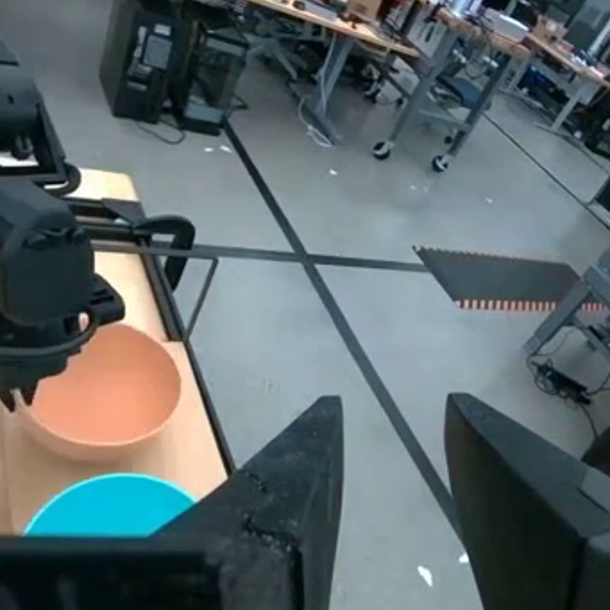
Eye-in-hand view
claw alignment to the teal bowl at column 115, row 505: Left 19 centimeters, then down 25 centimeters.
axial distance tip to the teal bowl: 29 centimeters.
